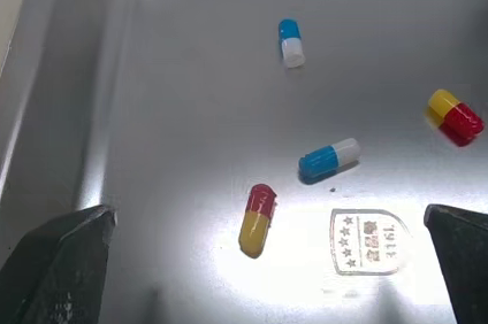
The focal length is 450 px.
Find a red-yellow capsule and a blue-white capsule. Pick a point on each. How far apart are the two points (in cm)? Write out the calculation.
Red-yellow capsule: pixel (254, 218), depth ≈ 13.3 cm
Blue-white capsule: pixel (329, 160), depth ≈ 13.4 cm
Difference in the image plane ≈ 2.8 cm
Depth difference = 13.4 − 13.3 = 0.1 cm
Distance = √(difference in the image plane² + depth difference²) = √(2.8² + 0.1²) = 2.8 cm
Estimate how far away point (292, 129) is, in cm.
15.1
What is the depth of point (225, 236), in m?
0.137
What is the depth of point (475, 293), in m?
0.083
